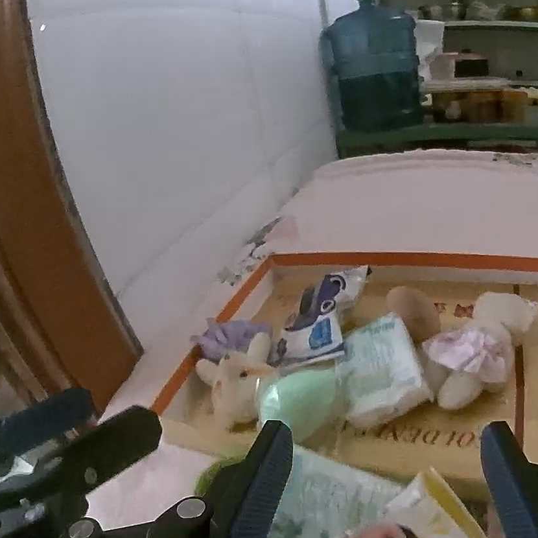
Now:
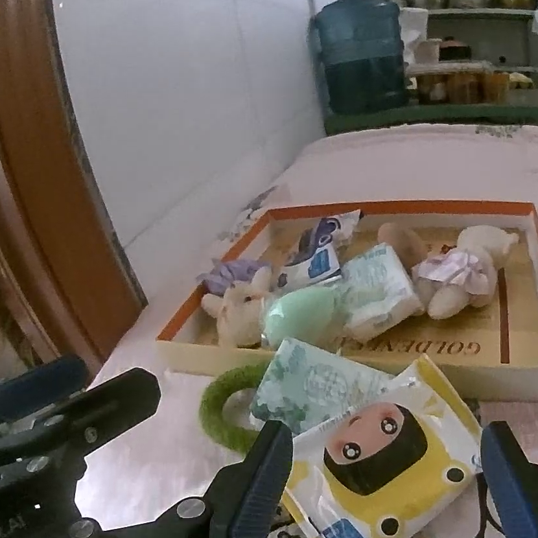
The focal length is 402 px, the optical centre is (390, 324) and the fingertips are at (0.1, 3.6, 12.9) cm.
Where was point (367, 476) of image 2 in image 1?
out of view
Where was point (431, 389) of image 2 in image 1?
[437, 504]
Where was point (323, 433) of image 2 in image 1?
out of view
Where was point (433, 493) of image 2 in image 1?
out of view
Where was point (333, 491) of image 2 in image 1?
out of view
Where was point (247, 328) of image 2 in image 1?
[242, 408]
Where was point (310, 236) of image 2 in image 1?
[312, 297]
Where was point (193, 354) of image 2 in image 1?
[186, 432]
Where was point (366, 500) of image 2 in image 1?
out of view
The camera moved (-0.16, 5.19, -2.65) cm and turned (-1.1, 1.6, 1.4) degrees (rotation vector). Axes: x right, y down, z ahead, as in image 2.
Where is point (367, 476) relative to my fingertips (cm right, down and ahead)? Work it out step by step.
Same point in image 1: out of view, so can't triangulate
Depth ≈ 18.3 cm
Right of the camera ≈ -1.1 cm
Down from the camera ≈ 7.3 cm
Offset = (right, down, depth) − fingertips = (-1.1, 7.3, 18.3) − (0.1, 3.6, 12.9) = (-1.2, 3.7, 5.4) cm
Is that point where the fingertips would close? no
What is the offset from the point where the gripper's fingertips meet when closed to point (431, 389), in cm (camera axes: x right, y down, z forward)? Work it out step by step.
Same point in image 1: (437, 504)
Lens distortion: too large to triangulate
Depth ≈ 21.5 cm
Right of the camera = (x − centre x) × depth / focal length = (431 − 390) × 21.5 / 402 = 2.2 cm
Down from the camera = (y − centre y) × depth / focal length = (389 − 324) × 21.5 / 402 = 3.5 cm
Offset = (right, down, depth) − fingertips = (2.2, 3.5, 21.5) − (0.1, 3.6, 12.9) = (2.1, -0.1, 8.6) cm
Is that point where the fingertips would close? no
